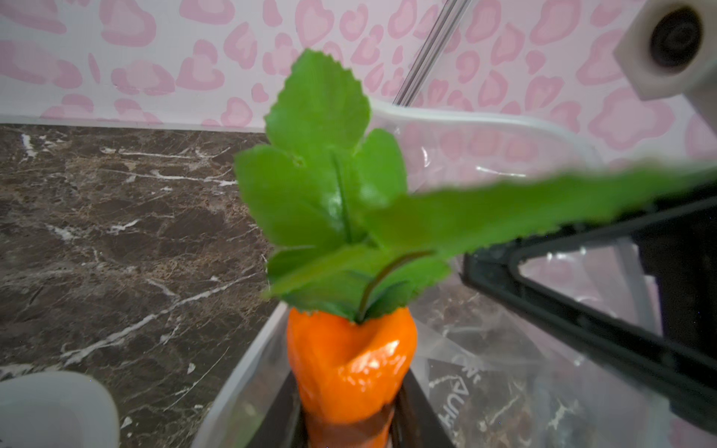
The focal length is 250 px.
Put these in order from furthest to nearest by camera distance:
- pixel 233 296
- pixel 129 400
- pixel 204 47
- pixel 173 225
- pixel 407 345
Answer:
pixel 204 47 → pixel 173 225 → pixel 233 296 → pixel 129 400 → pixel 407 345

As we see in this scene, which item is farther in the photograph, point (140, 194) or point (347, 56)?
point (347, 56)

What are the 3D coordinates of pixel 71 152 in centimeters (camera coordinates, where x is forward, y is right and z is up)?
(32.1, -35.6, 8.5)

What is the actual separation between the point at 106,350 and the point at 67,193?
7.36 inches

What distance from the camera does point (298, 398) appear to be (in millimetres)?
70

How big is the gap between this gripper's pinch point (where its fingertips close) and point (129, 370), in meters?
0.248

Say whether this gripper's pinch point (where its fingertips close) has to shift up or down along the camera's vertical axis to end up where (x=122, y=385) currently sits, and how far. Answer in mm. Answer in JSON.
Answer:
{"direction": "down", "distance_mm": 81}

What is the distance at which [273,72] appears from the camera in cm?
46.6

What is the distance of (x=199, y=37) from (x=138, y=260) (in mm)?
313

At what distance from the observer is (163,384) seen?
22.9 cm

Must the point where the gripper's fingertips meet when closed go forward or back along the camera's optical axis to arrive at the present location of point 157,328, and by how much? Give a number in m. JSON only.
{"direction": "forward", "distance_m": 0.157}

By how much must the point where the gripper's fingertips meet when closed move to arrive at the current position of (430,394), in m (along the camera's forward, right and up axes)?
(0.232, 0.107, -0.156)

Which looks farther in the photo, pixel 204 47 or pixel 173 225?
pixel 204 47

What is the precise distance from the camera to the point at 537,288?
0.254ft

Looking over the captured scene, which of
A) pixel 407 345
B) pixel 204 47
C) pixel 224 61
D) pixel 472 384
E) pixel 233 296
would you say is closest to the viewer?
pixel 407 345

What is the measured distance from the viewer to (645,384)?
6.0 cm

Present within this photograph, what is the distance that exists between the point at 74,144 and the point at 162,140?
0.317 feet

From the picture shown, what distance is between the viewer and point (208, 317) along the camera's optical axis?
275 millimetres

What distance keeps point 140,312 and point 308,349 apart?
281 millimetres

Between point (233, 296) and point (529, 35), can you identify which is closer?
point (233, 296)

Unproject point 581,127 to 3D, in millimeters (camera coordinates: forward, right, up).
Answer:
(433, 401, 155)

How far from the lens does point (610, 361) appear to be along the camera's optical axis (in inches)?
2.55

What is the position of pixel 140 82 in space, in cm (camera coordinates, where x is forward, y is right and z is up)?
(37.9, -31.5, 19.9)

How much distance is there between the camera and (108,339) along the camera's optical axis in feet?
0.759

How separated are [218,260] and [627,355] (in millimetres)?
346

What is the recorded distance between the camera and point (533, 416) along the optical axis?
371mm

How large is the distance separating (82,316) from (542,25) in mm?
757
